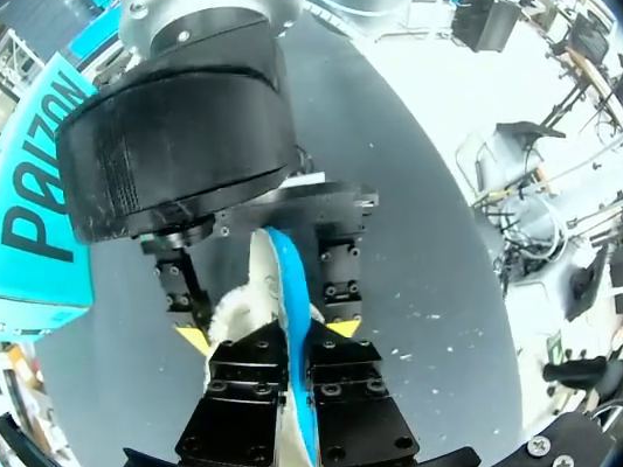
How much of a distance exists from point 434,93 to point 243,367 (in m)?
1.491

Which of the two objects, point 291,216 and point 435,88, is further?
point 435,88

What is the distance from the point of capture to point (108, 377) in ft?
0.520

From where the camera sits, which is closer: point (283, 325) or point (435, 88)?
point (283, 325)

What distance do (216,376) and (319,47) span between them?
1.089ft

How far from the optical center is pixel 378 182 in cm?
19.3

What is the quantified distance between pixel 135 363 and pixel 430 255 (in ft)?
0.914

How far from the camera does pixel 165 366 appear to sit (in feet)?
0.538

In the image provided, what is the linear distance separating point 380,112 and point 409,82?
1.260m

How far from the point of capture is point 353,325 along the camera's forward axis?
13.4cm

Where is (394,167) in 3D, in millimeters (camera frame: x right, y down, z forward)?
(71, -55, 196)

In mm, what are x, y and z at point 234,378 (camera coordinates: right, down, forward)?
(-24, 48, 68)

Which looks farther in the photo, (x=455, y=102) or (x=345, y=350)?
(x=455, y=102)

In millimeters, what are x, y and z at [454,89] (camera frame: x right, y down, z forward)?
(869, -851, 1110)

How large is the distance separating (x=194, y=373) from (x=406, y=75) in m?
1.551

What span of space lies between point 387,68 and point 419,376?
150.0 cm

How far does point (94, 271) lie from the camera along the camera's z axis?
18.6 cm

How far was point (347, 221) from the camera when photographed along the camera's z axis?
0.114 metres

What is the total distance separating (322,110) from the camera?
0.702 feet

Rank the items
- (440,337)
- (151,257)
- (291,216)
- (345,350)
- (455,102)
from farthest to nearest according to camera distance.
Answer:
(455,102)
(151,257)
(440,337)
(291,216)
(345,350)

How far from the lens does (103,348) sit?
0.166 meters

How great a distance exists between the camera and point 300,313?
0.100 metres

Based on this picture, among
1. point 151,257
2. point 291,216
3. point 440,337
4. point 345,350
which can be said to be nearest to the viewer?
point 345,350
